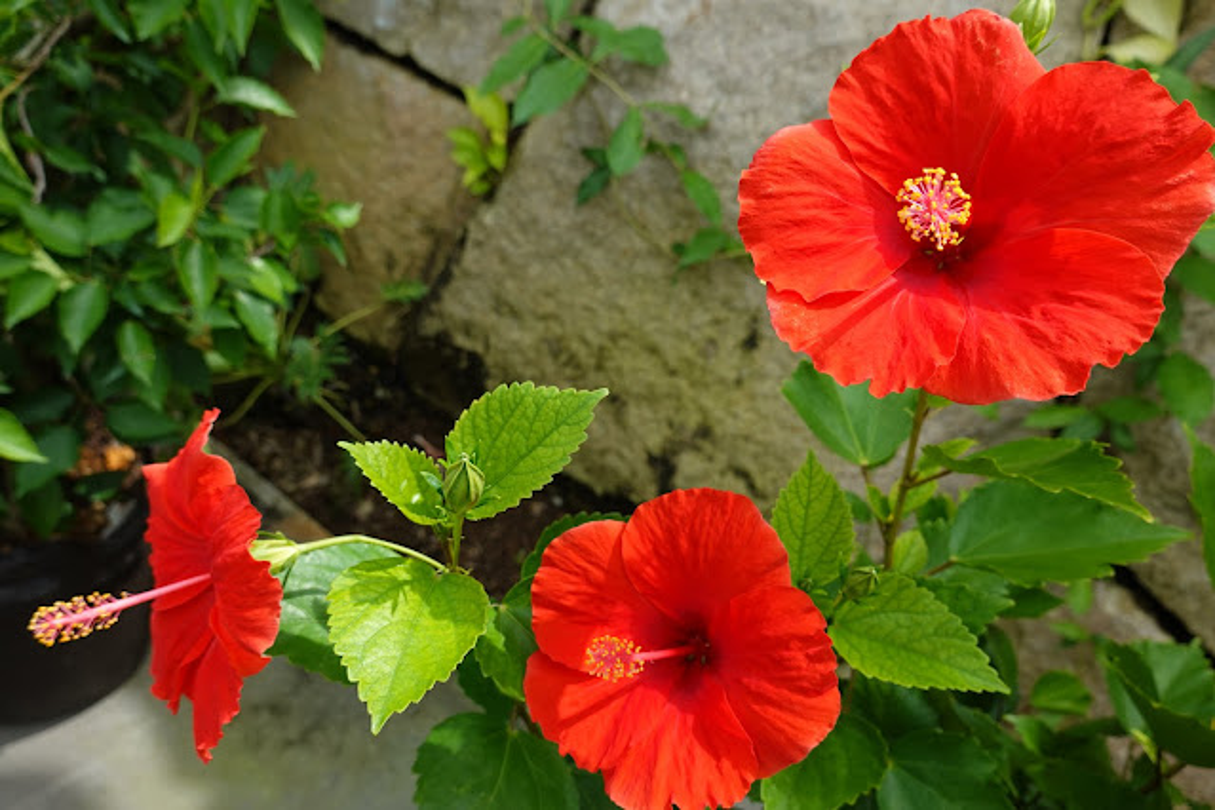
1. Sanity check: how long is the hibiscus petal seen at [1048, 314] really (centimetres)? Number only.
6.6
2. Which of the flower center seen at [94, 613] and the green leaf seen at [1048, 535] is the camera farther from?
green leaf
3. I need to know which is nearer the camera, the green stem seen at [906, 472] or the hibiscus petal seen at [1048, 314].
hibiscus petal
